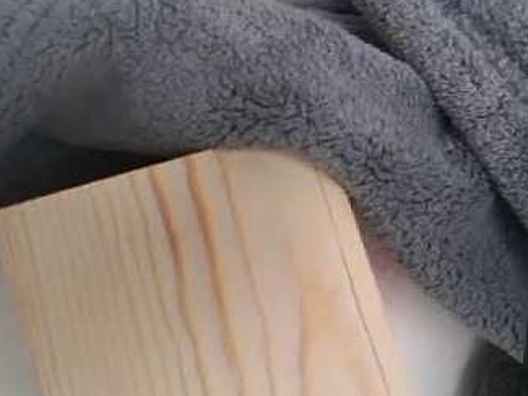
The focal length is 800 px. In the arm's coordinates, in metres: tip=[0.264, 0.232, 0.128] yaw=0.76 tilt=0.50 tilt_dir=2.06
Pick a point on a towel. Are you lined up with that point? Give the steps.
Towel: at (519, 88)
Where the gripper would land: (208, 310)
Offset right in the image: about 0.080 m
Offset up in the image: about 0.056 m
Image right, in the arm's axes = (cos(yaw), sin(yaw)) = (cos(0.76), sin(0.76)) = (0.725, 0.689)
Image up, in the arm's axes = (-sin(yaw), cos(yaw)) = (-0.689, 0.725)
Move = offset right * image right + offset up * image up = 0.080 * (0.725, 0.689) + 0.056 * (-0.689, 0.725) = (0.019, 0.096) m
New position = tip + move = (0.264, 0.232) + (0.019, 0.096) = (0.283, 0.328) m
Length of the move = sqrt(0.019^2 + 0.096^2) = 0.098 m
Lined up (within 0.02 m)? 0.098 >= 0.02, so no
